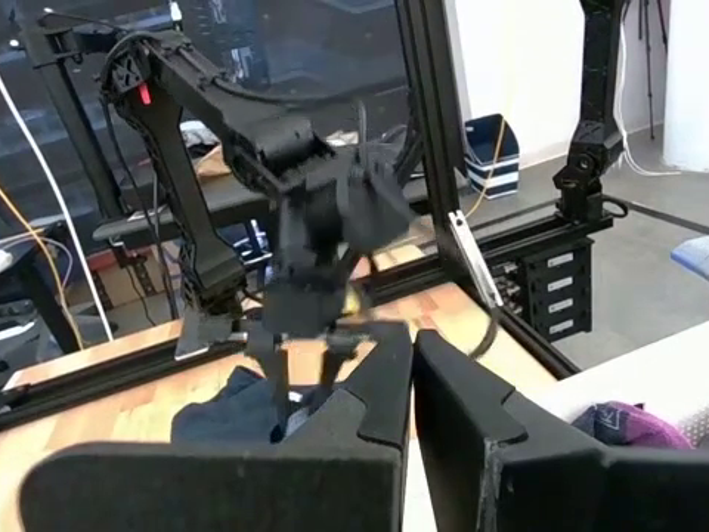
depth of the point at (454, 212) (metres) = 0.71
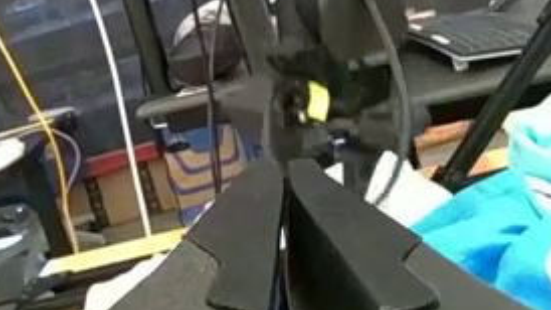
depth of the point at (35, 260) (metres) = 3.05
